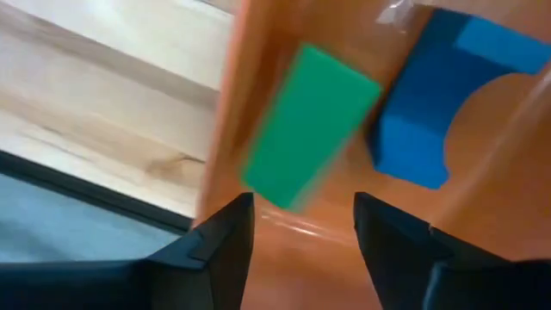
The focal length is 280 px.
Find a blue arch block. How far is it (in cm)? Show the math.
Location: (439, 103)
Edge pixels: (410, 182), (498, 24)
Span in the image = √((498 - 410)² + (182 - 24)²) = 181 px
Actual span ≈ 6.6 cm
Distance from the camera = focal length × actual span / span in the image = 280 × 6.6 / 181 = 10.2 cm
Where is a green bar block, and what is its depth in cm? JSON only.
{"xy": [309, 128], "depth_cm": 10.8}
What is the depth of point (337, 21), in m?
0.11
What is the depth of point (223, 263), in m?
0.07
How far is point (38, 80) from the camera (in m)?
0.15
